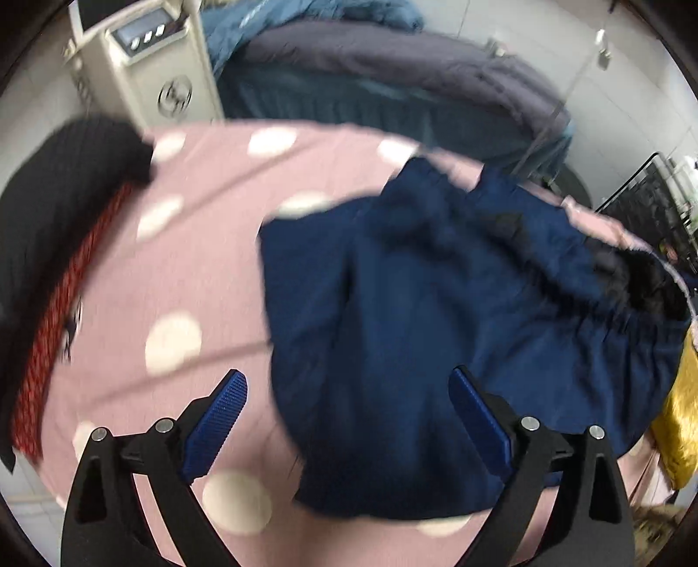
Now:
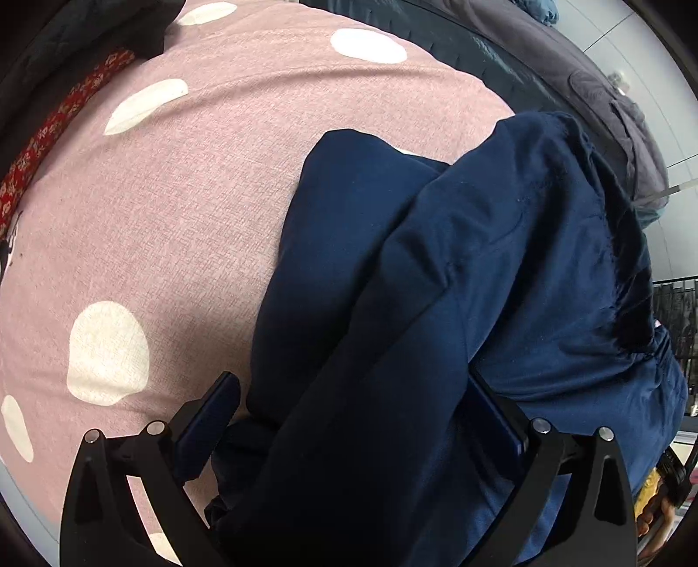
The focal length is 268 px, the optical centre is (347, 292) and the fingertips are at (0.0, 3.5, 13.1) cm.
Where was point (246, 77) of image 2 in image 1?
[209, 187]
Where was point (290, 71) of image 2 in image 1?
[233, 175]
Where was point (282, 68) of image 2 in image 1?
[228, 175]
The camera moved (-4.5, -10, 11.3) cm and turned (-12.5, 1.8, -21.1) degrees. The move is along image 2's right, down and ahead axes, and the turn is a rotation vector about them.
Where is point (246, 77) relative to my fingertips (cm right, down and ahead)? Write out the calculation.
Same point in image 1: (209, 187)
Lens distortion: too large to triangulate
Depth ≈ 13.8 cm
Right of the camera ≈ -7.4 cm
Down from the camera ≈ -15.7 cm
Offset = (right, down, depth) − fingertips = (-7.4, -15.7, 13.8) − (0.0, 3.5, 13.1) = (-7.4, -19.2, 0.7) cm
Between the fingers? no
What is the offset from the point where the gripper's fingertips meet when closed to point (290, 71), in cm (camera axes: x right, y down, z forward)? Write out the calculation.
Same point in image 1: (233, 175)
Lens distortion: too large to triangulate
Depth ≈ 14.5 cm
Right of the camera ≈ -4.2 cm
Down from the camera ≈ -16.4 cm
Offset = (right, down, depth) − fingertips = (-4.2, -16.4, 14.5) − (0.0, 3.5, 13.1) = (-4.2, -19.9, 1.4) cm
Between the fingers? no
